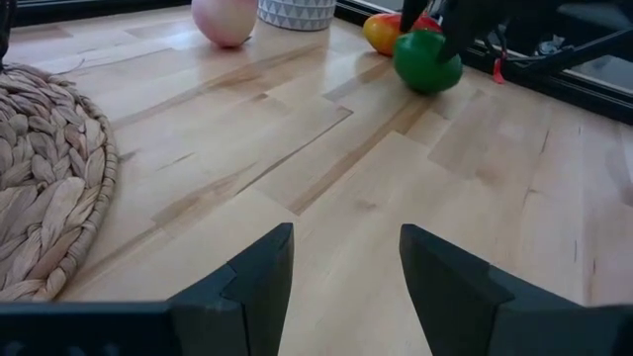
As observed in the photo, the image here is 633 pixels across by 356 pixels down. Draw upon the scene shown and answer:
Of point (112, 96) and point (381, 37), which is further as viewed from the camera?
point (381, 37)

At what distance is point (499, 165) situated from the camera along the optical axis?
0.999 feet

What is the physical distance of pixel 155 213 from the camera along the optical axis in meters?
0.20

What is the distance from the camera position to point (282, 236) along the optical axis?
9.3cm

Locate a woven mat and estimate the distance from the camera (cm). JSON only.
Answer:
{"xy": [45, 178], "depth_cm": 19.5}

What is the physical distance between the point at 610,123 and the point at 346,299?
1.552 feet

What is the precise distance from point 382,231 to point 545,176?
196 millimetres

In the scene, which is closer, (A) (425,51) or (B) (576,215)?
(B) (576,215)

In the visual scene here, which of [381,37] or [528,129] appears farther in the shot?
[381,37]

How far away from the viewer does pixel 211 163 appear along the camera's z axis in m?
0.24

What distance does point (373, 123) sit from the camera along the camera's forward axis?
0.33m

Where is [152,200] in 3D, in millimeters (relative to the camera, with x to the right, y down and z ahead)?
(-108, 13, 207)

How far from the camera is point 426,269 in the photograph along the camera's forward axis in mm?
85

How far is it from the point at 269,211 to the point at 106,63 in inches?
10.30

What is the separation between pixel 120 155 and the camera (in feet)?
0.76

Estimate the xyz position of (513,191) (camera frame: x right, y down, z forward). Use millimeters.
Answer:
(169, 9, 277)

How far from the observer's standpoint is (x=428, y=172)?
0.28 m

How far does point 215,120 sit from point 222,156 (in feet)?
0.17
